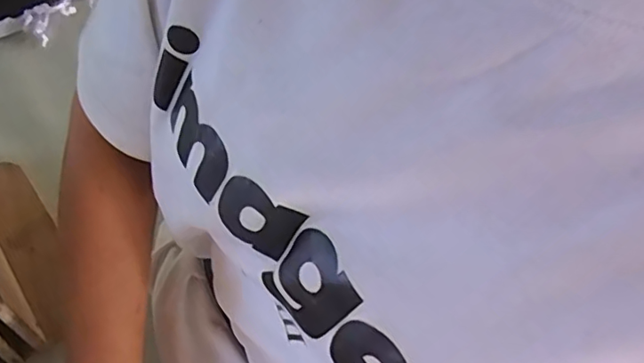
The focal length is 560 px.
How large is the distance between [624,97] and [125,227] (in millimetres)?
265

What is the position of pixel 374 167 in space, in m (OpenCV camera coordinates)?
(0.017, -0.005, 0.205)

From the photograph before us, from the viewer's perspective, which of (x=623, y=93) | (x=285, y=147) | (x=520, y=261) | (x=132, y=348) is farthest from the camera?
(x=132, y=348)

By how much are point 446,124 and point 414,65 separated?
0.02m

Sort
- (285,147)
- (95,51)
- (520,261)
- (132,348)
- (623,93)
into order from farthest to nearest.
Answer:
(132,348) > (95,51) > (285,147) > (520,261) > (623,93)

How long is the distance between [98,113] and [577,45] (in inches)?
9.41

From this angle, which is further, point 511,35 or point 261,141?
point 261,141

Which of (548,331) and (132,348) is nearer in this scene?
(548,331)

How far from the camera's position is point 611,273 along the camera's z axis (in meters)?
0.18

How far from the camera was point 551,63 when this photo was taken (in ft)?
0.54

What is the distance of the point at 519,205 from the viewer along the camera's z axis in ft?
0.60

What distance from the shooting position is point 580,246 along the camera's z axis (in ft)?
0.59

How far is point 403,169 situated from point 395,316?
5.3 centimetres

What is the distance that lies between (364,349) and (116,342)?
0.608 feet

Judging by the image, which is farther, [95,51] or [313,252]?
[95,51]

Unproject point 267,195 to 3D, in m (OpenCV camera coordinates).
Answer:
(-0.023, 0.006, 0.230)

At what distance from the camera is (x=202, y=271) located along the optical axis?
383 mm

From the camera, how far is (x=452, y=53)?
0.591 ft

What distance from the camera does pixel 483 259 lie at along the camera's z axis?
19.3 centimetres

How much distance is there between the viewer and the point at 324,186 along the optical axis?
0.712 feet

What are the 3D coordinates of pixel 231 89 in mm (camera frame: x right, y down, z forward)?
(-38, -39, 231)

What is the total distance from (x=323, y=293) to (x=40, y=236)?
0.35 meters

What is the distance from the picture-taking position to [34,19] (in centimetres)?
60.0
